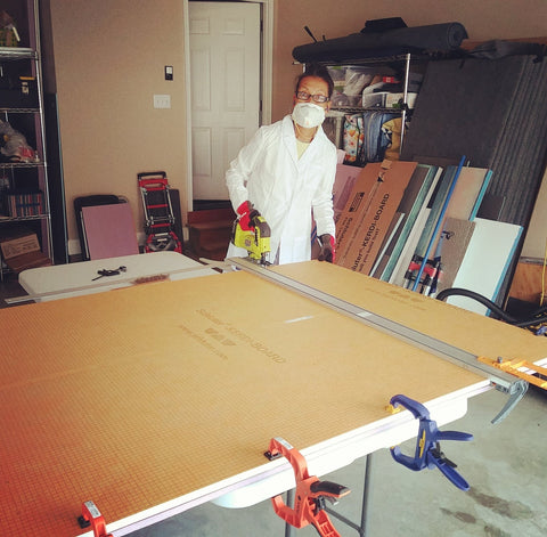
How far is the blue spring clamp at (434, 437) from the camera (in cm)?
101.8
